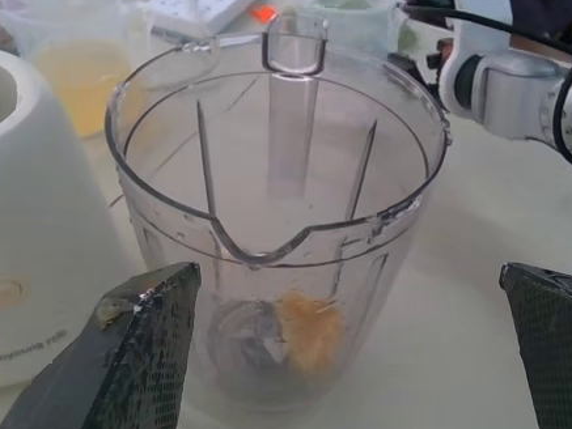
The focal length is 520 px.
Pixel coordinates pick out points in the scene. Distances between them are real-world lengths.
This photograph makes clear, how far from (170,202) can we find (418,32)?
62.3 cm

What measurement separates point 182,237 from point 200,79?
101 mm

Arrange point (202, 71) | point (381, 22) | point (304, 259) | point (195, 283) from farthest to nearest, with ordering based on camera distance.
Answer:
point (381, 22) > point (202, 71) > point (304, 259) > point (195, 283)

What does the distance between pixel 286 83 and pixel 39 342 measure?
0.638ft

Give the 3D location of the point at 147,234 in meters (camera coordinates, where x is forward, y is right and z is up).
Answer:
(0.182, -0.049, -0.007)

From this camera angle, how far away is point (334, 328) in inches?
8.69

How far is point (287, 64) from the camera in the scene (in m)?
0.249

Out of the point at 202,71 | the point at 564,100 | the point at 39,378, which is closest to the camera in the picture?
the point at 39,378

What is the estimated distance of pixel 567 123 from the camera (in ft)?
1.072

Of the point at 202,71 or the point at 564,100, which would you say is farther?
the point at 564,100

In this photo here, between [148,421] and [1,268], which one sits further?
[1,268]

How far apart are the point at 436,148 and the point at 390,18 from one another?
1.105 ft

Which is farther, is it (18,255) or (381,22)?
(381,22)

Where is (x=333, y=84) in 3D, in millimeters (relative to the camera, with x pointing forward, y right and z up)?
(247, 22, 62)

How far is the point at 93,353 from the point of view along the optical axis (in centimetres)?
6.4

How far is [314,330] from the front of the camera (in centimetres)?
21.7

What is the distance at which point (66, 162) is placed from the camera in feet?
0.837

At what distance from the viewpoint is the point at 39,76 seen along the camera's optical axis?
0.855 feet

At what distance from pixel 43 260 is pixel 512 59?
328mm

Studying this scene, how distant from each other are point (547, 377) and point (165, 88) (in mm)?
189

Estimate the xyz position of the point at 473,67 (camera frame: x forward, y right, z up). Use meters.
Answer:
(0.379, 0.138, 0.109)

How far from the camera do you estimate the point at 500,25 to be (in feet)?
1.222

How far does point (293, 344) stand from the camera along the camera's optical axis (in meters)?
0.225
